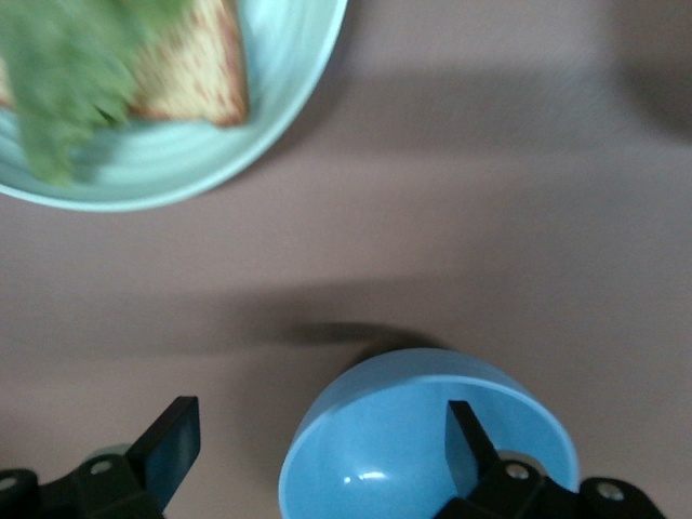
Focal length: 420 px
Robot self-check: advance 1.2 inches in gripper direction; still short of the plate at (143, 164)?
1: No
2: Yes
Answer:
1
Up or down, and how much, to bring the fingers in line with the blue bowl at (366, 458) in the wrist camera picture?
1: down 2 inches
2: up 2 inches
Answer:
1
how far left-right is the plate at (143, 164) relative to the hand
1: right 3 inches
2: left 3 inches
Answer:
2
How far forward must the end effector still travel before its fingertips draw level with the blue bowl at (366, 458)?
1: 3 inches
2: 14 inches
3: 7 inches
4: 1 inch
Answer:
1
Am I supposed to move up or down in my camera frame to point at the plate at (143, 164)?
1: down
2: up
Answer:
2
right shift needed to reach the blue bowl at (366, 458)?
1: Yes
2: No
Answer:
1
